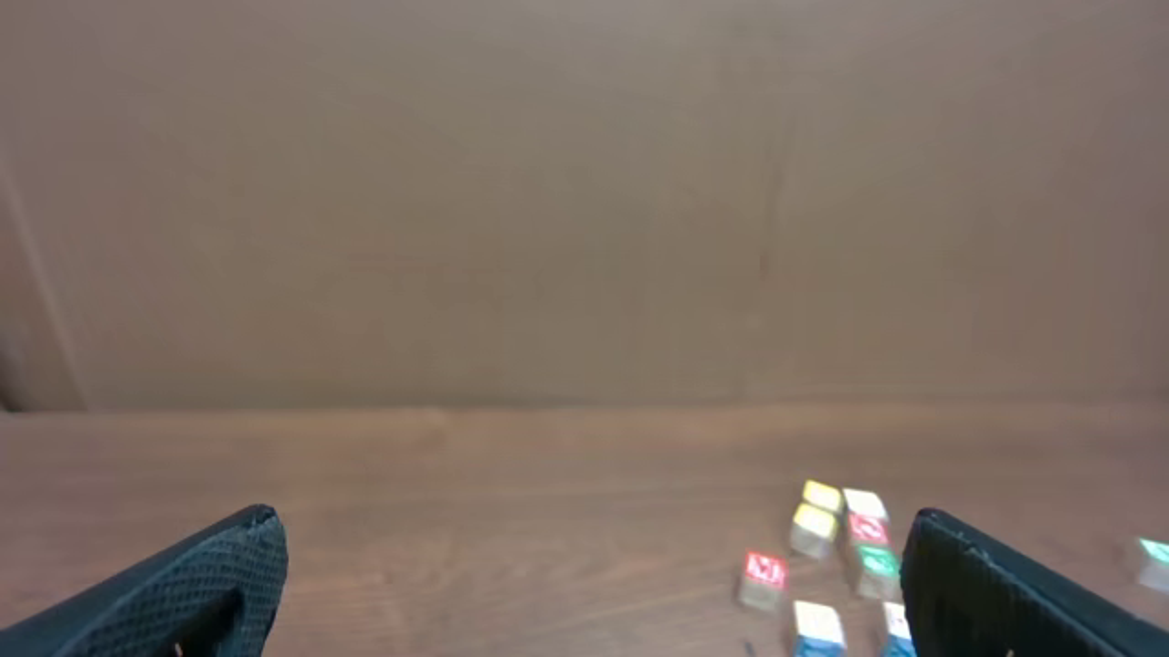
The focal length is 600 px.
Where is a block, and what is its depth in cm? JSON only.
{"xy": [764, 568], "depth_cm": 48.2}
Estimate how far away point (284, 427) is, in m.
0.663
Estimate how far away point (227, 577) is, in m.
0.078
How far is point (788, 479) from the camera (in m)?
0.637
